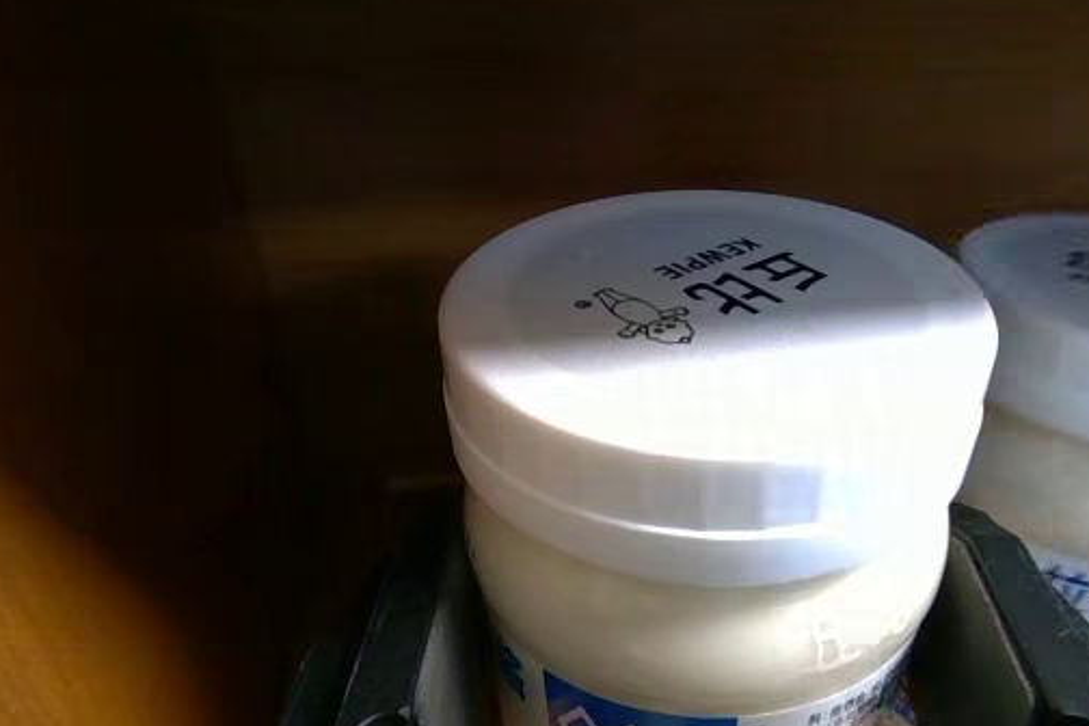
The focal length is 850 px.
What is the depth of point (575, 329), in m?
0.074
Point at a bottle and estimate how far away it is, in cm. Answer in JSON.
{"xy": [716, 394], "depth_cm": 6.7}
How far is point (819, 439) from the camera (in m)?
0.063
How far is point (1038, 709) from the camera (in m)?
0.068
